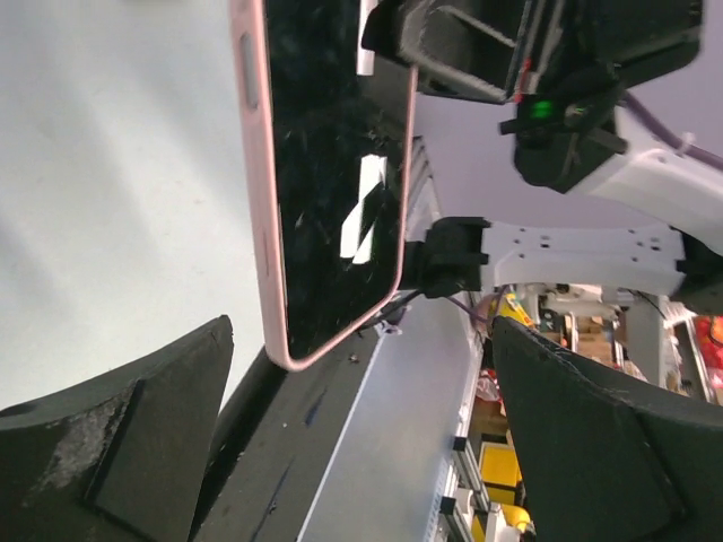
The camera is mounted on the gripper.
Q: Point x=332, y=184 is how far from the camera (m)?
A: 0.155 m
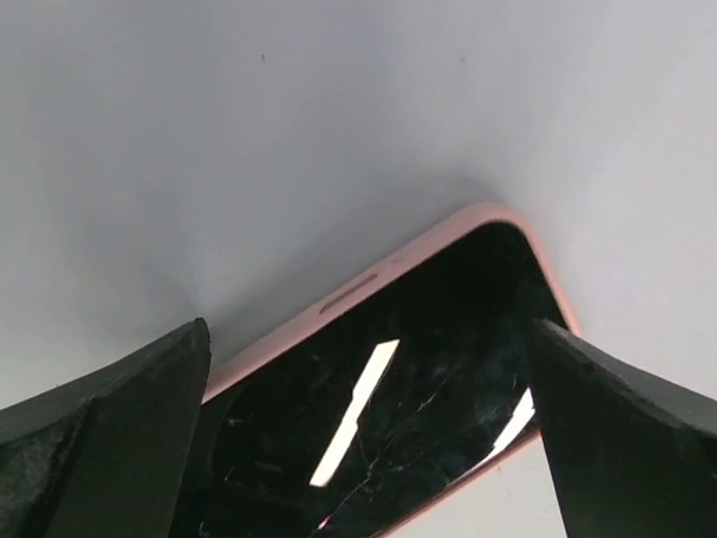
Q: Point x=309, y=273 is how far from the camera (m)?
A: 0.153 m
